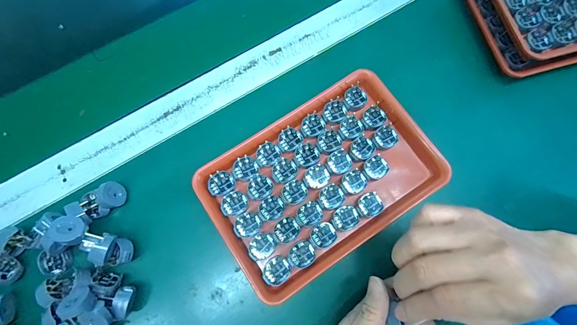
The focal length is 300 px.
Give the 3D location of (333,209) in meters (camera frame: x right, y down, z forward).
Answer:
(0.047, 0.050, 0.315)

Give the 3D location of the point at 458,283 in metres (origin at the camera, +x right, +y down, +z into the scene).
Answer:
(0.113, 0.080, 0.198)

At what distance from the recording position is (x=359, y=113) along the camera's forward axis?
1.119 ft

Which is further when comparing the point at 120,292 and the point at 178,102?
the point at 178,102

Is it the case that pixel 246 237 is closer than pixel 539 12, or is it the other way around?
pixel 246 237

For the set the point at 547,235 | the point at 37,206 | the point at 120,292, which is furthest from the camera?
the point at 37,206

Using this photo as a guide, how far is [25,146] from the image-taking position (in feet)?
3.08

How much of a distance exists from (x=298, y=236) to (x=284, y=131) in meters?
0.12

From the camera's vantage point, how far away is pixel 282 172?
32.3 centimetres

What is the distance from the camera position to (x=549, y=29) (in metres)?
0.34

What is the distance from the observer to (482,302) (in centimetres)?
19.3

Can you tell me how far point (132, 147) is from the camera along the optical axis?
342 millimetres

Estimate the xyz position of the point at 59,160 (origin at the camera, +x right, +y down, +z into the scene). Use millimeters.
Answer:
(-259, -2, 337)

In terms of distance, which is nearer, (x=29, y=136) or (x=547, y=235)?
(x=547, y=235)

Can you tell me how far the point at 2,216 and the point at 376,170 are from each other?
406mm

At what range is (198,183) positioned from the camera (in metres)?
0.31

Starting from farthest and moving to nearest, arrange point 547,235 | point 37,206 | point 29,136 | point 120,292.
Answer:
point 29,136 > point 37,206 > point 120,292 > point 547,235

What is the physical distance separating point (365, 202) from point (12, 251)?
0.36 meters

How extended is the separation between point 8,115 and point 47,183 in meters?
0.81

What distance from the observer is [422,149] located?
329mm

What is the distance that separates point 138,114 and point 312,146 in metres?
0.21

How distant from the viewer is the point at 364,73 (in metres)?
0.34

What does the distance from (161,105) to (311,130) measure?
18.2 centimetres
